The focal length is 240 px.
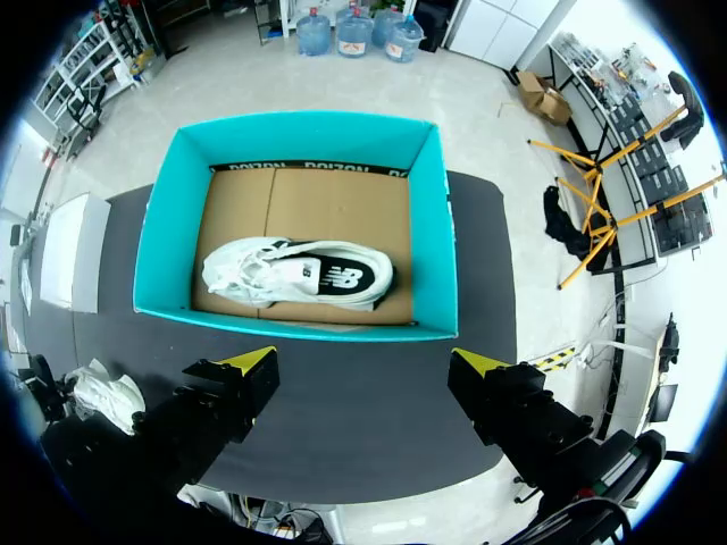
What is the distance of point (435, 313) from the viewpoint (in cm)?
29.7

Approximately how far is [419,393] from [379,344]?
0.390 ft

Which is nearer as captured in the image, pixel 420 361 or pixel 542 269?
pixel 420 361

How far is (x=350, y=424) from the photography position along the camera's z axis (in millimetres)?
352

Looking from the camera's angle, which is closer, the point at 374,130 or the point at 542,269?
the point at 374,130

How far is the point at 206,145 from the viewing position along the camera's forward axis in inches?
11.96

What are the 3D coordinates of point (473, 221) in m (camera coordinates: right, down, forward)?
(0.212, -0.091, 0.438)

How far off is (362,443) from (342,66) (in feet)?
7.34

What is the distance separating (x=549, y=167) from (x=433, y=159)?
6.827 ft

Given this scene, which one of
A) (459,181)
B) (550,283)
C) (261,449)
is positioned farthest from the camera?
(550,283)

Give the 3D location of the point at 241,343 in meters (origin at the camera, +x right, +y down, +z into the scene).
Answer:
(-0.211, 0.128, 0.355)

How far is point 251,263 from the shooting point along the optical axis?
0.969 feet

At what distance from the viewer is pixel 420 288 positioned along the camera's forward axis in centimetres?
35.9

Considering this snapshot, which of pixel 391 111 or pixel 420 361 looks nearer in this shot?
pixel 420 361

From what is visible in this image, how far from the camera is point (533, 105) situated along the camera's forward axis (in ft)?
5.09

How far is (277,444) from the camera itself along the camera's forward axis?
1.077 feet

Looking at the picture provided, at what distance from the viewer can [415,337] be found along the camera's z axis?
0.758 feet

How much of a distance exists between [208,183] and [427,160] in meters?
0.40

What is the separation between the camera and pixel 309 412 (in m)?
0.35

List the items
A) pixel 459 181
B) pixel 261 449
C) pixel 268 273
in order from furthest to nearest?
pixel 459 181, pixel 261 449, pixel 268 273

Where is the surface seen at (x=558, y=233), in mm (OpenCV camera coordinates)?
(1455, -262, 1378)

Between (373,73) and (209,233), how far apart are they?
186.5 centimetres

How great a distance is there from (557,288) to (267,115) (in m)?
1.88
